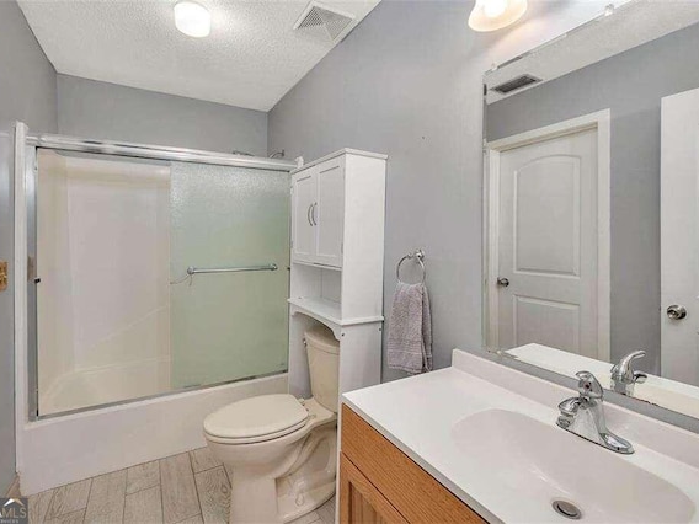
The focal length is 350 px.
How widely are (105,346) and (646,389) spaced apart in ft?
10.2

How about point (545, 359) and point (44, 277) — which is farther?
point (44, 277)

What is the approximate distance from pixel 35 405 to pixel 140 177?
1.71 meters

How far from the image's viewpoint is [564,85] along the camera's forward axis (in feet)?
3.25

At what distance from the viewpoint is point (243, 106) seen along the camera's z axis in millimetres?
2934

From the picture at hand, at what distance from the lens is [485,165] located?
1171 mm

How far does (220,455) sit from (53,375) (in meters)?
1.53

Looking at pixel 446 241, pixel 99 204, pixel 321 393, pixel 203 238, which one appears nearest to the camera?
pixel 446 241

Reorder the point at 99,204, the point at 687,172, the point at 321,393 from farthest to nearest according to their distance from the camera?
the point at 99,204
the point at 321,393
the point at 687,172

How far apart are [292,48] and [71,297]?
2303 millimetres

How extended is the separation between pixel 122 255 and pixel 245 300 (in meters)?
1.19

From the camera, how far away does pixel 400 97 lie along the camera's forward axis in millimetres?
1528

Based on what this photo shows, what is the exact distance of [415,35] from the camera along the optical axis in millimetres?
1450

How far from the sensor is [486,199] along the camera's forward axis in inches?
45.9

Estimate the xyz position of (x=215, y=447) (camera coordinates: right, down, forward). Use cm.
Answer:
(-54, 74, 140)

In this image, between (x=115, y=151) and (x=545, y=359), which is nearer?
(x=545, y=359)

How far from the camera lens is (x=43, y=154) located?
1792 millimetres

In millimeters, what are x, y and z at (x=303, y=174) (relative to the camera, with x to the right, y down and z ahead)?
(-252, -477, 1899)

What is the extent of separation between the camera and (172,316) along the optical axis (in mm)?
2177

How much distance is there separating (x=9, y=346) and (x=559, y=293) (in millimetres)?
2168

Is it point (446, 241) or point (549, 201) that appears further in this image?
point (446, 241)

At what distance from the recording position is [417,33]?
4.71 feet

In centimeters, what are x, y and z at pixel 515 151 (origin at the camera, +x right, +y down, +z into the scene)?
(51, -34, 110)
